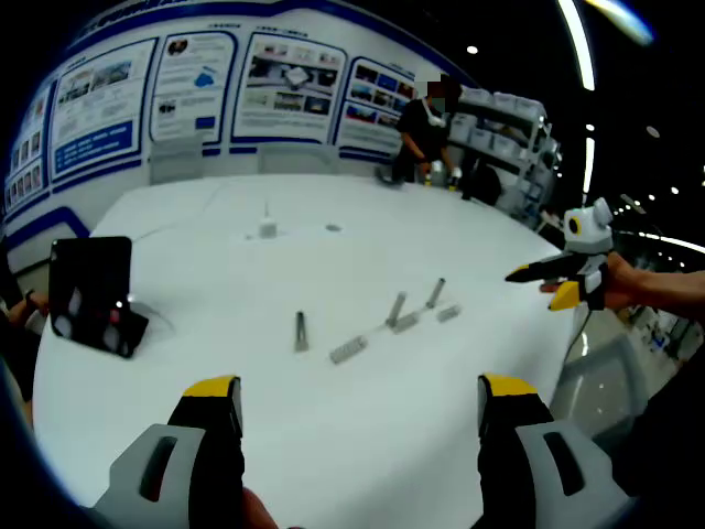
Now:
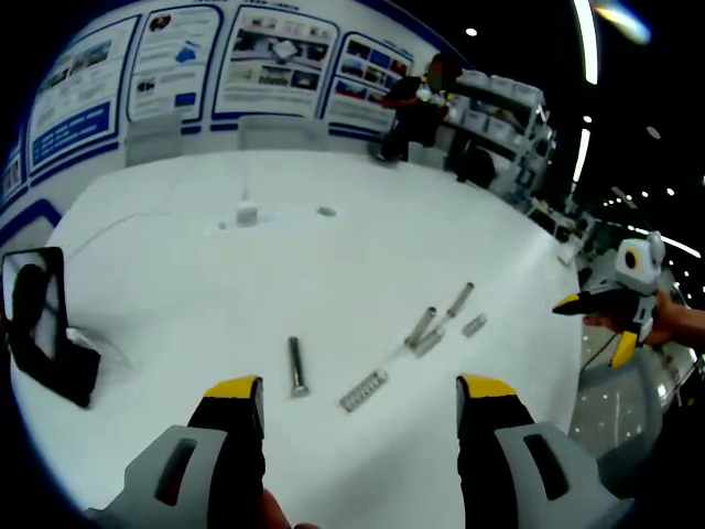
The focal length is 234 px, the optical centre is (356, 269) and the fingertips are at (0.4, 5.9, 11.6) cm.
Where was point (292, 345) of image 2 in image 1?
[299, 316]
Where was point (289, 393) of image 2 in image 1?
[293, 349]
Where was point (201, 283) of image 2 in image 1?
[230, 277]
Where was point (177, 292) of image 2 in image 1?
[211, 282]
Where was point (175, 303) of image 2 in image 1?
[210, 289]
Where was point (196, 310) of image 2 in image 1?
[227, 294]
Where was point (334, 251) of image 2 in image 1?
[338, 257]
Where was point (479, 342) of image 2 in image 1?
[452, 326]
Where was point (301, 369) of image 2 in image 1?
[304, 332]
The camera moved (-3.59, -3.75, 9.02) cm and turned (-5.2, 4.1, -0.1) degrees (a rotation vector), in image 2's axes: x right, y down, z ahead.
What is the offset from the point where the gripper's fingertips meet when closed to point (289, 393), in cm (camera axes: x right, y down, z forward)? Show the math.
In image 1: (293, 349)
Lens distortion: too large to triangulate
Depth by eye: about 17.8 cm
Right of the camera: about -5.9 cm
Down from the camera: about 10.8 cm
From the fingertips = (right, down, depth) - fingertips = (-5.9, 10.8, 17.8) - (0.4, 5.9, 11.6) = (-6.3, 4.9, 6.2) cm
Between the fingers? no
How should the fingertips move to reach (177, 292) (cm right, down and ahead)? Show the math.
In image 1: (211, 282)
Lens distortion: too large to triangulate
Depth by eye: about 21.8 cm
Right of the camera: about -21.2 cm
Down from the camera: about 2.7 cm
From the fingertips = (right, down, depth) - fingertips = (-21.2, 2.7, 21.8) - (0.4, 5.9, 11.6) = (-21.6, -3.2, 10.2) cm
Between the fingers? no
